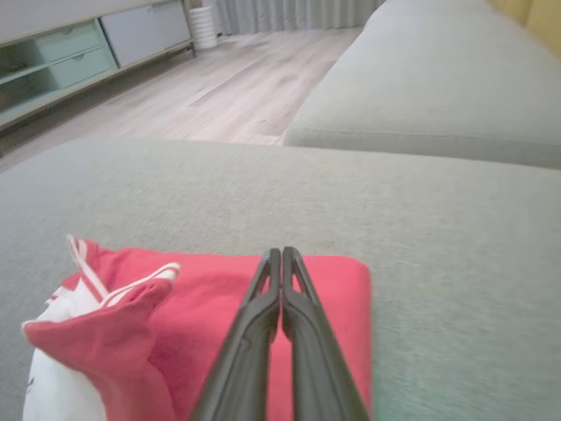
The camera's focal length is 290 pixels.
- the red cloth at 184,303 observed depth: 166 mm
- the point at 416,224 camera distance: 237 mm
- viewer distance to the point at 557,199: 252 mm
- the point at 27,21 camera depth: 1806 mm
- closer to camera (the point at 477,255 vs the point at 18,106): the point at 477,255
